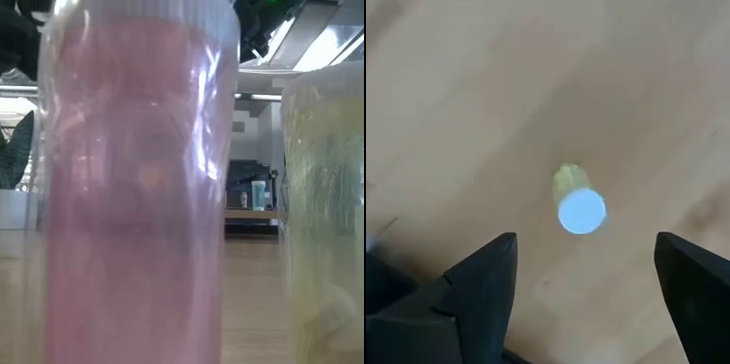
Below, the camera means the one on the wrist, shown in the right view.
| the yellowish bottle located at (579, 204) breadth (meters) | 0.025 |
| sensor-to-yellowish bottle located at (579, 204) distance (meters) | 0.192 |
